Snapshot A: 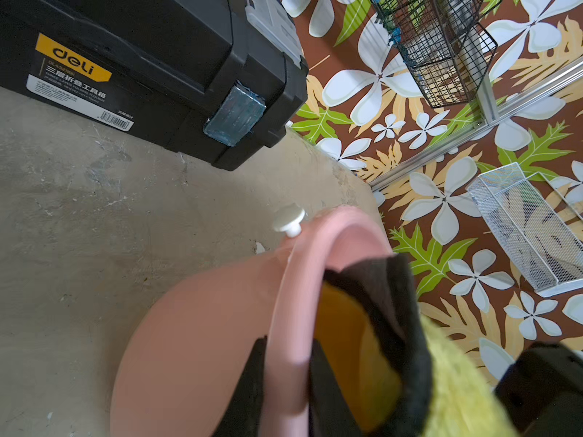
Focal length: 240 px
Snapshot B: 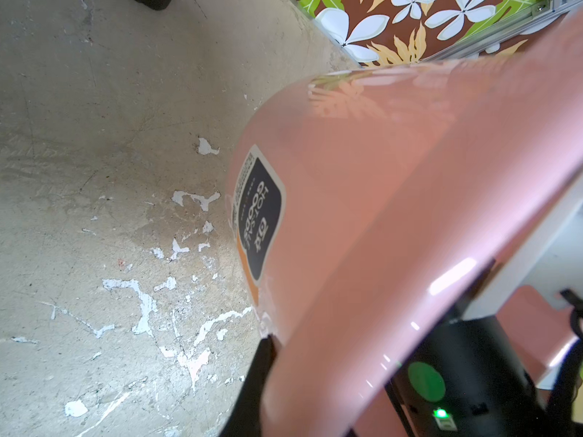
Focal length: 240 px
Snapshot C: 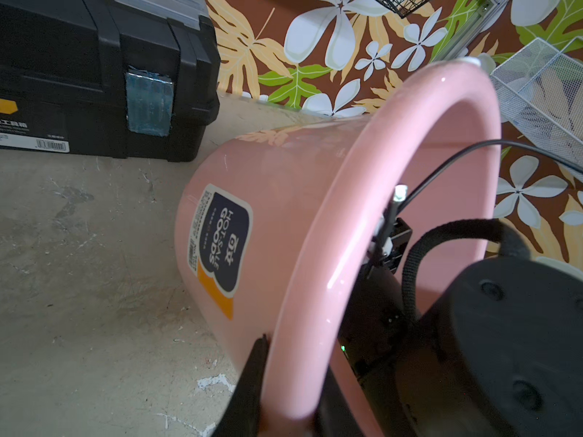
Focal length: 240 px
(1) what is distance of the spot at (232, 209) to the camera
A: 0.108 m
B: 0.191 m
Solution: A
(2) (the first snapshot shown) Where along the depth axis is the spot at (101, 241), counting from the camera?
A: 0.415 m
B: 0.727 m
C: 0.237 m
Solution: C
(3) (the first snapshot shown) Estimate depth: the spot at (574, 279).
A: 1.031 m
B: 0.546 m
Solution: B
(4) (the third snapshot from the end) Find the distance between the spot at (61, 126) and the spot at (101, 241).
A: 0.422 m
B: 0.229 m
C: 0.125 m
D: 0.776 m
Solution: C
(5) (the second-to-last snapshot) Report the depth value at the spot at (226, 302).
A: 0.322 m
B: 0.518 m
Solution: A
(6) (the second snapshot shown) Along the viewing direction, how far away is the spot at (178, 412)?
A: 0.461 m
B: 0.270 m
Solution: B
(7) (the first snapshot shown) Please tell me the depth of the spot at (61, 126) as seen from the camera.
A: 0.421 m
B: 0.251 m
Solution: B
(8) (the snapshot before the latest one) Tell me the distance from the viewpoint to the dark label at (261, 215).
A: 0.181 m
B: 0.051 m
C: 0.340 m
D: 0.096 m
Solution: D
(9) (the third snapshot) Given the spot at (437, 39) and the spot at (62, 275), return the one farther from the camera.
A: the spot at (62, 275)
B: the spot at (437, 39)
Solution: B
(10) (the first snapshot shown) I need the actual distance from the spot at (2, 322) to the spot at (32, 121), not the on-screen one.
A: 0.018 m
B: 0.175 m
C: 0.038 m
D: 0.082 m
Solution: B
